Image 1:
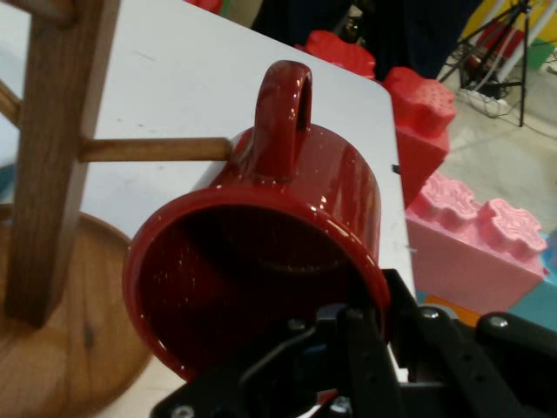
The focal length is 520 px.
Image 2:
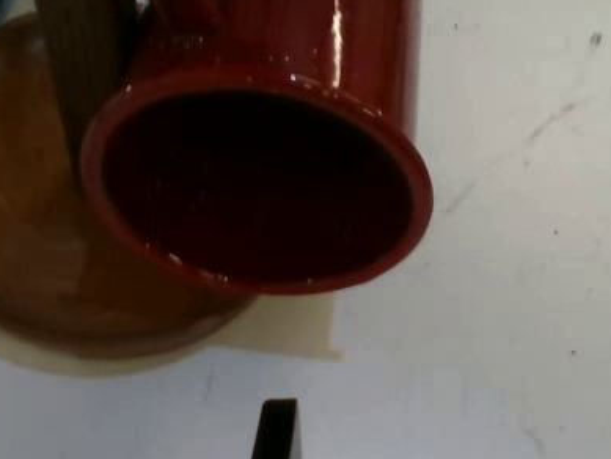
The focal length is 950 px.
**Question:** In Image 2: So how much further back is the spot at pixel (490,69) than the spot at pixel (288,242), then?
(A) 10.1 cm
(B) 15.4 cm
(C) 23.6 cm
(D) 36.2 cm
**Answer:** (A)

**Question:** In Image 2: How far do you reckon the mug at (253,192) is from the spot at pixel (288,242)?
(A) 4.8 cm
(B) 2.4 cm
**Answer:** (B)

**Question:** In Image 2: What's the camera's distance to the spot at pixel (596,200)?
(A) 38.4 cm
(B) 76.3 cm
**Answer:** (A)

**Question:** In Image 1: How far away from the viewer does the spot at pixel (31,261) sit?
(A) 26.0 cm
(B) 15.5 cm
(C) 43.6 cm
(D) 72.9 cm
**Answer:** (A)

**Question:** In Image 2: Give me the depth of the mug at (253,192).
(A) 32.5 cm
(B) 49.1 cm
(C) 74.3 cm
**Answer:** (A)

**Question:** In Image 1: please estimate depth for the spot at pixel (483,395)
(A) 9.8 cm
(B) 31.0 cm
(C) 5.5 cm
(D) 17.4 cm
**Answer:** (A)

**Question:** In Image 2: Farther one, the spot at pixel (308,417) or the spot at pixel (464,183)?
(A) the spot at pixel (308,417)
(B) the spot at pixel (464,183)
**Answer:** (B)

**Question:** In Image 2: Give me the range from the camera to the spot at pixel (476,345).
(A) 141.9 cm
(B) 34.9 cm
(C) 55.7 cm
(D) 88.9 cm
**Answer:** (B)

